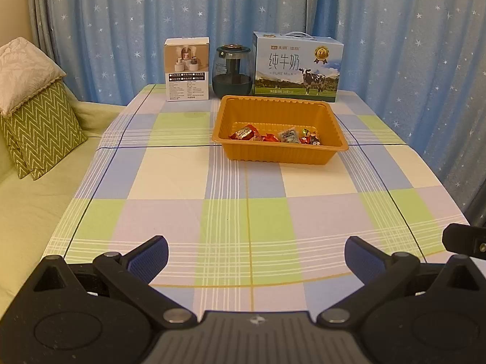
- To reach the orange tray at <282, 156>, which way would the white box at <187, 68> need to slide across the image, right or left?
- right
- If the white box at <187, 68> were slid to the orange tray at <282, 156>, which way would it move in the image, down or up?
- down
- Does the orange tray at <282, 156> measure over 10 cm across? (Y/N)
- Y
